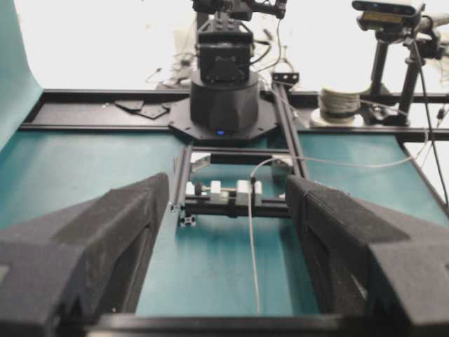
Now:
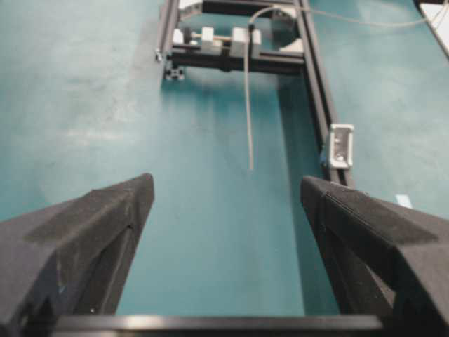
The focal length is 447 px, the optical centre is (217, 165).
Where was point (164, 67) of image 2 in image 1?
[178, 216]
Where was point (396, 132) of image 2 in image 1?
hidden
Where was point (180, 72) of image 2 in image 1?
[193, 219]
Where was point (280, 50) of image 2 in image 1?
[280, 197]
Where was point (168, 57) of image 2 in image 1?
[181, 207]
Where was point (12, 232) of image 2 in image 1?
on the gripper
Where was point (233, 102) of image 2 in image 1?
[241, 246]
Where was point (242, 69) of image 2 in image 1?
[247, 216]
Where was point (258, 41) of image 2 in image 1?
[260, 191]
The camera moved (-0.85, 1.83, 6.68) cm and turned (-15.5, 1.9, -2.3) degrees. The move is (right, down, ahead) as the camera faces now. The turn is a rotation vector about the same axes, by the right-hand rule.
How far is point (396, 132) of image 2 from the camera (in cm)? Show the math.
In image 1: hidden, so can't triangulate
Depth by eye: about 48.1 cm
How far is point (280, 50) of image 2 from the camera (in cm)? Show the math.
In image 1: (280, 197)
Lens distortion: small
Corrected for the turn = (280, 197) rotated by (15.5, -1.9, 2.3) degrees = (267, 77)
Shift in y = 77 - 50 = 27 px
Pixels from centre = 77 - 165 = -88 px
Depth = (focal length * move down - pixels from centre * move ahead) / shift = (447 * 1.83 - (-88) * 6.68) / 27 = (818.01 - (-587.84)) / 27 = 1405.85 / 27 = 52.1 cm
